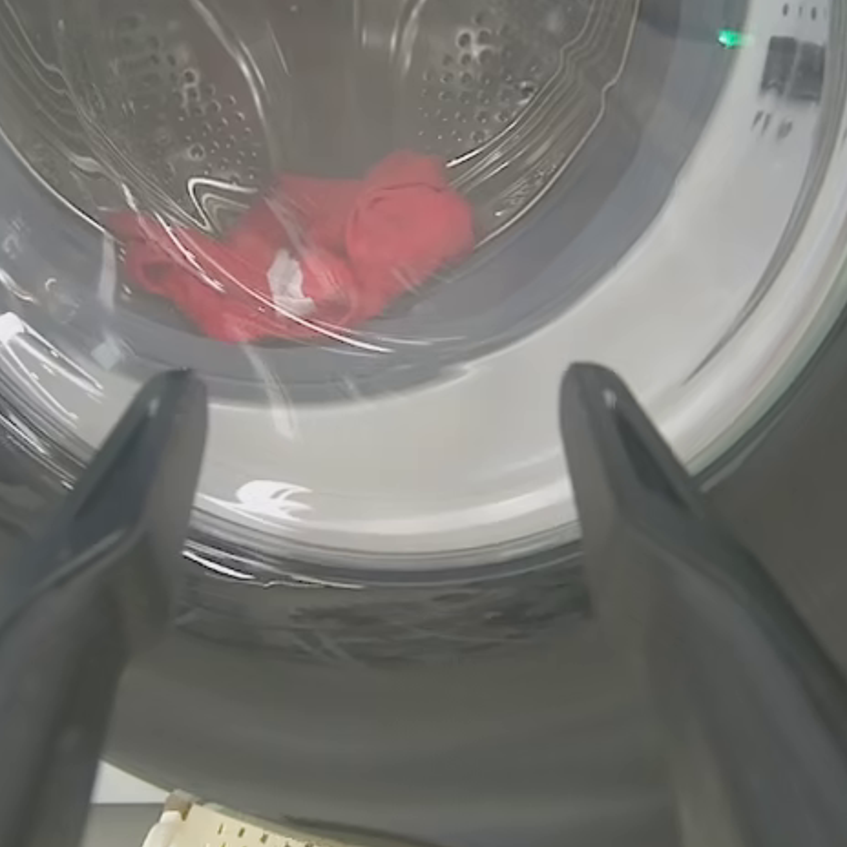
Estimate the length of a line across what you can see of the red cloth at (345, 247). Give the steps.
True size ≈ 14.4 cm
Opposite edges: (155, 291), (471, 218)
Apparent size = √((471 - 155)² + (291 - 218)²) = 324 px
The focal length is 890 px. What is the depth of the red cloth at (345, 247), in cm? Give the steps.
Distance = focal length × true size / apparent size = 890 × 14.4 / 324 = 39.6 cm
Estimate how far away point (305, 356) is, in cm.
38.1
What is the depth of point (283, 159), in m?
0.390
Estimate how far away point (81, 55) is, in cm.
35.7
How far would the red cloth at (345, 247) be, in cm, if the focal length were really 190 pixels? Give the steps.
Distance = focal length × true size / apparent size = 190 × 14.4 / 324 = 8.4 cm
